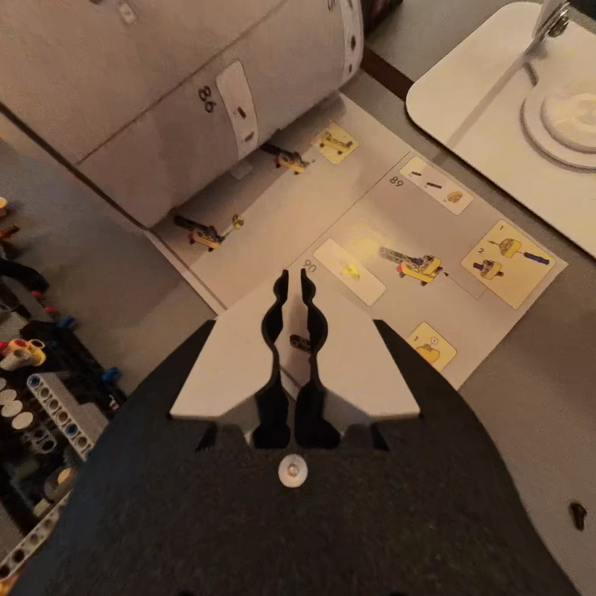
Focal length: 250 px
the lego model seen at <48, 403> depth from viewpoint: 12 centimeters
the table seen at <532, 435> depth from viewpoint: 15 centimeters
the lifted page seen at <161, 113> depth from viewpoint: 12 centimeters
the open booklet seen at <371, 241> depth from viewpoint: 18 centimeters
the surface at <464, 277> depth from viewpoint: 17 centimeters
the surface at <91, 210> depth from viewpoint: 19 centimeters
